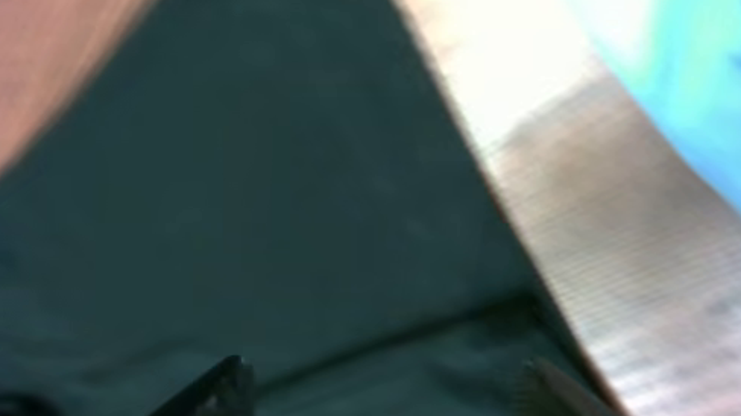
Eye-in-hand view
1. Compute the depth of the cloth @ x=726, y=14 in camera coordinates. Round it. Tell me briefly.
It's 13 centimetres away.
2. What lateral and vertical jog brings the TCP onto the line toward the cloth @ x=726, y=14? Round it. Tell me briefly.
Move the gripper 9 centimetres right and 6 centimetres up.
3. By how much should the gripper move forward to bring its tips level with the black fabric @ x=243, y=213? Round it. Tell me briefly.
16 centimetres along the approach axis.
4. Gripper pointing at the black fabric @ x=243, y=213 with under 4 centimetres of offset from its axis? Write 1 for yes and 0 for no.
0
